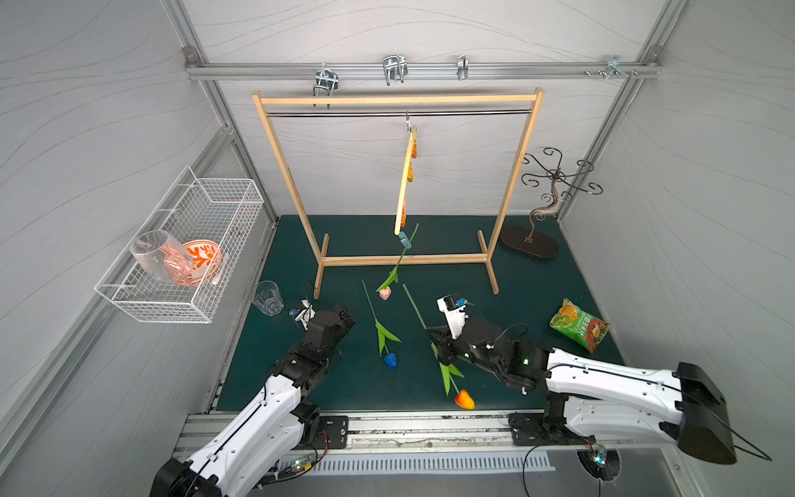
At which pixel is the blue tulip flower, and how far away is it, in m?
(391, 360), 0.839 m
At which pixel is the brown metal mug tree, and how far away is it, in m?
(515, 238), 1.145 m
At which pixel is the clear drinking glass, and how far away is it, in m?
(268, 299), 0.988 m
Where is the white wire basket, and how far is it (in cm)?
(212, 220), 78.9 cm
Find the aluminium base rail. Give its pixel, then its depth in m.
(391, 434), 0.762 m
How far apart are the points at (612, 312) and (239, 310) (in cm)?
123.5
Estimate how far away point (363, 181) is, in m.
1.133
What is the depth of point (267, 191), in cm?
117.7
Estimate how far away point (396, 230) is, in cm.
68.8
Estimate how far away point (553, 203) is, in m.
0.977
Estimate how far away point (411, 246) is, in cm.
75.4
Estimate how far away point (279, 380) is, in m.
0.567
